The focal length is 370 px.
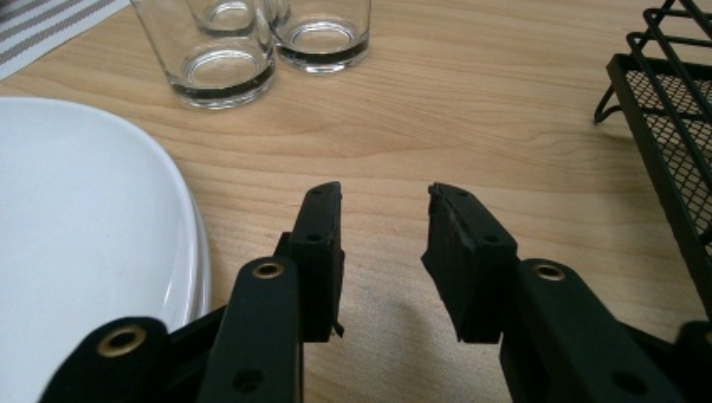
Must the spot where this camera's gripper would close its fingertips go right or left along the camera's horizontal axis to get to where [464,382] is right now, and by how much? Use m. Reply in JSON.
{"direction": "right", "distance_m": 0.023}

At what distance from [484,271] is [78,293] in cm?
12.5

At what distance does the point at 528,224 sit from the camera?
143mm

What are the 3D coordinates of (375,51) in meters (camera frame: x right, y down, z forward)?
(0.013, -0.094, 0.226)

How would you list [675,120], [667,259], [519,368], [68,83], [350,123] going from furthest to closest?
[68,83] → [350,123] → [667,259] → [675,120] → [519,368]

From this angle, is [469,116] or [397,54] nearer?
[469,116]

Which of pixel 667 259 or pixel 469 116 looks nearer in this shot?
pixel 667 259

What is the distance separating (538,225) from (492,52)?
13.3 cm

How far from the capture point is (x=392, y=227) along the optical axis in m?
0.14

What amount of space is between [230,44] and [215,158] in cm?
5.3

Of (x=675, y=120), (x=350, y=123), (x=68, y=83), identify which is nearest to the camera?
(x=675, y=120)

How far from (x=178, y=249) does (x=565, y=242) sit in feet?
0.45

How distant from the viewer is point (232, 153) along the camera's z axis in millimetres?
168

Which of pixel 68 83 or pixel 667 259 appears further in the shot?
pixel 68 83

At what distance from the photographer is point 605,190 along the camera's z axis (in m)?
0.15

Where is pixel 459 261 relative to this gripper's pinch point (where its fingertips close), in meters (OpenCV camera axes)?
(0.014, 0.005, -0.032)

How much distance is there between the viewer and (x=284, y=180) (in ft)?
0.52

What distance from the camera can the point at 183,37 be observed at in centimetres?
15.8

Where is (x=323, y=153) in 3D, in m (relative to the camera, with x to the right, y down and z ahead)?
(-0.014, -0.022, 0.168)

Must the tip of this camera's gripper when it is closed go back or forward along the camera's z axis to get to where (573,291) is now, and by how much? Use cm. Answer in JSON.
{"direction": "back", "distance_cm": 5.0}

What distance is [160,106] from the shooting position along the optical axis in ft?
0.62

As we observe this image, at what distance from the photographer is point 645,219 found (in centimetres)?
14.4

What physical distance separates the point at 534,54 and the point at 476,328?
20.8 centimetres

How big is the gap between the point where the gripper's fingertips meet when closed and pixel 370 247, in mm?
25

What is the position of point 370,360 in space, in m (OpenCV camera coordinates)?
(0.005, 0.048, 0.110)

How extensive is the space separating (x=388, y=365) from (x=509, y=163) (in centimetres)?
10.5

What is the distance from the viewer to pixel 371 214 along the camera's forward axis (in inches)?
5.72
